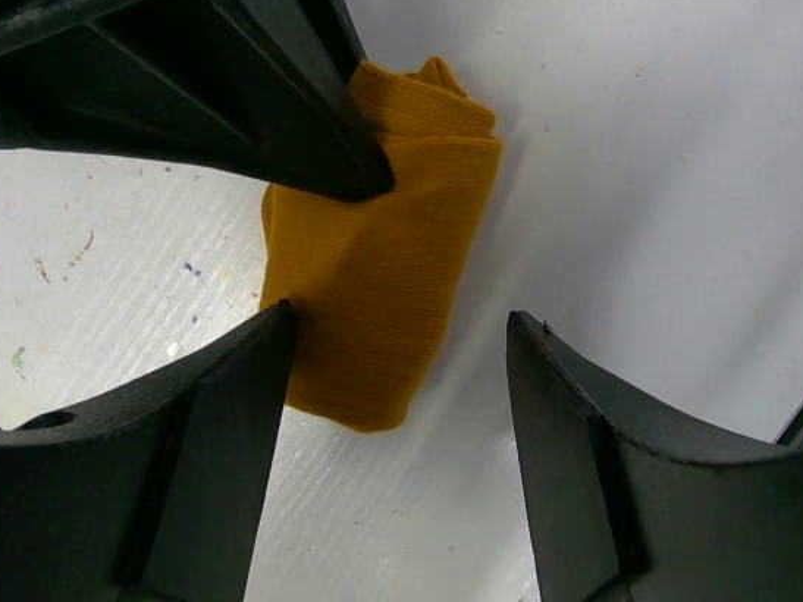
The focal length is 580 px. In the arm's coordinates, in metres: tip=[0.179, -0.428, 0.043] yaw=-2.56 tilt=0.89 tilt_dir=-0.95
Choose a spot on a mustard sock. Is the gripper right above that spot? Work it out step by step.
Mustard sock: at (367, 272)
Where the gripper would land: (400, 320)
Gap right in the picture: about -0.008 m
Gap up in the picture: about 0.013 m
Picture right, in the arm's axes = (cos(yaw), sin(yaw)) = (cos(-2.56), sin(-2.56)) = (-0.836, -0.549)
Picture up, in the arm's axes = (-sin(yaw), cos(yaw)) = (0.549, -0.836)
Move = gap right * picture right + gap up * picture up = -0.008 * (-0.836, -0.549) + 0.013 * (0.549, -0.836) = (0.014, -0.006) m
New position = tip + move = (0.179, -0.428) + (0.014, -0.006) = (0.193, -0.434) m
Distance to move = sqrt(0.014^2 + (-0.006)^2) = 0.015 m
Lined up (within 0.02 m)? 0.015 < 0.02, so yes
